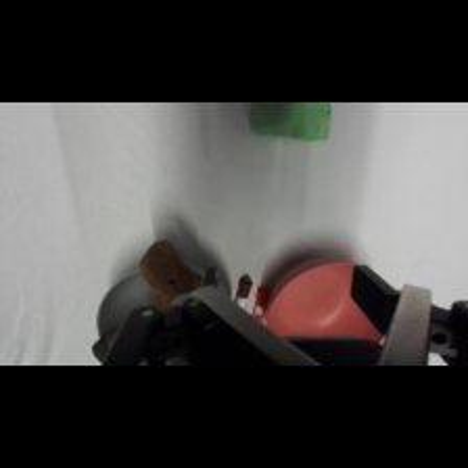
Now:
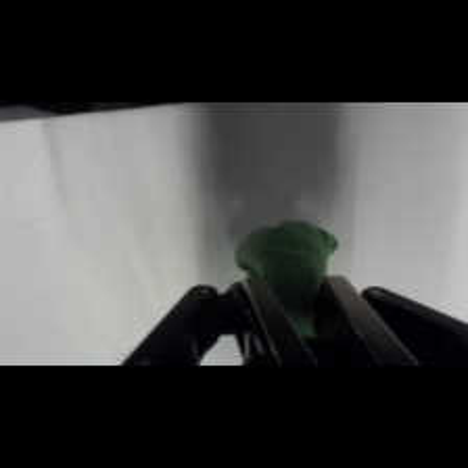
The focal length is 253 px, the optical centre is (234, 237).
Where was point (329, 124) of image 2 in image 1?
out of view
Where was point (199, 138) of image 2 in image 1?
out of view
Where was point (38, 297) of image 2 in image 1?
[92, 135]
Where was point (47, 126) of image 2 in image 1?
out of view
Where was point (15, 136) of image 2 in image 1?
out of view
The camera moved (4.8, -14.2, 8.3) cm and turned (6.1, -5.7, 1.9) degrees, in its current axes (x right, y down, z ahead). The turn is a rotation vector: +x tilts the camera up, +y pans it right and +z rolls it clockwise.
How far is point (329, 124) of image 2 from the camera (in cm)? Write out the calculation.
Match in image 1: out of view, so can't triangulate
Estimated depth ≈ 20.5 cm
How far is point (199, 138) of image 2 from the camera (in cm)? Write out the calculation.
Match in image 1: out of view, so can't triangulate
Estimated depth ≈ 20.8 cm
